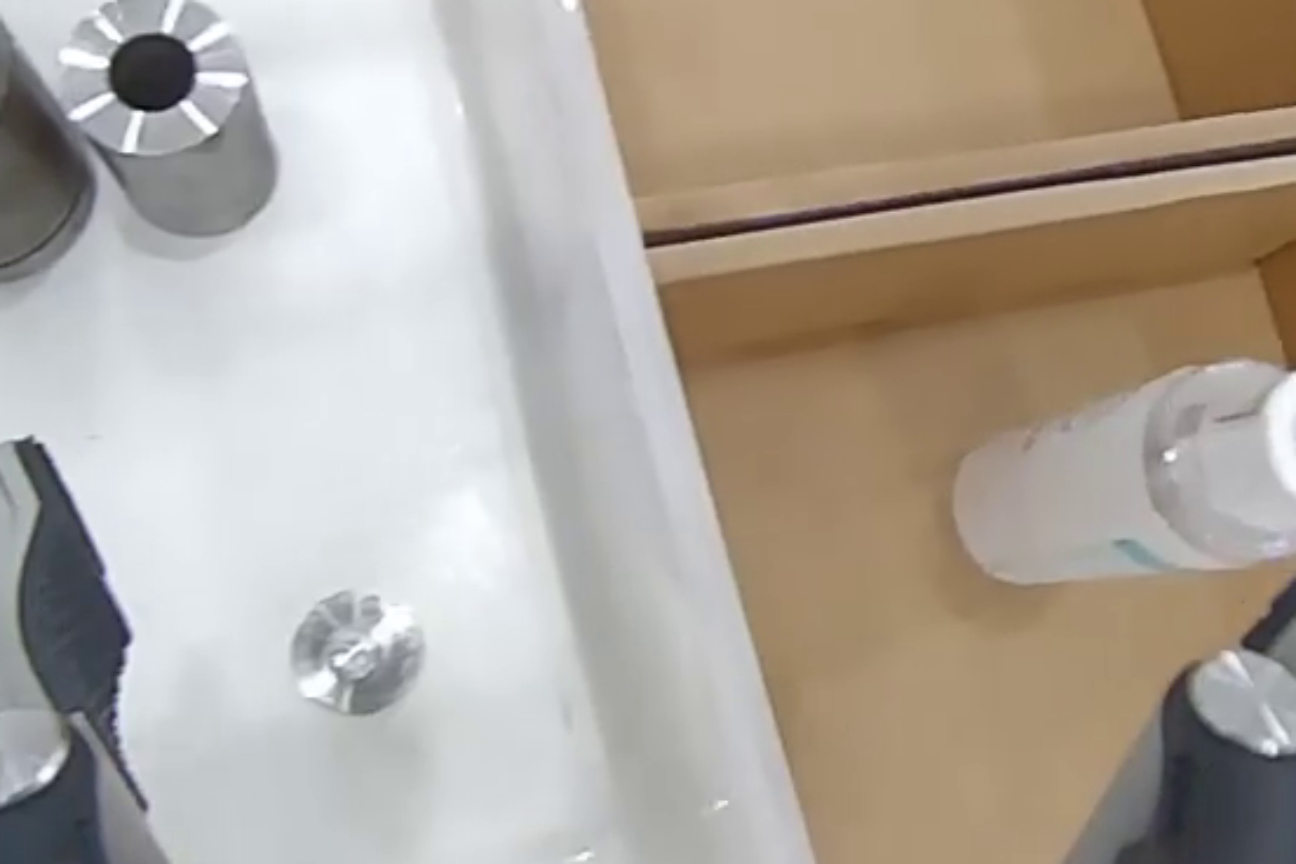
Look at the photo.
- breadth of the small silver disc: 2.6 cm
- viewer distance to the small silver disc: 22.1 cm
- nearest pick (the silver slotted collet, the small white spray bottle): The small white spray bottle
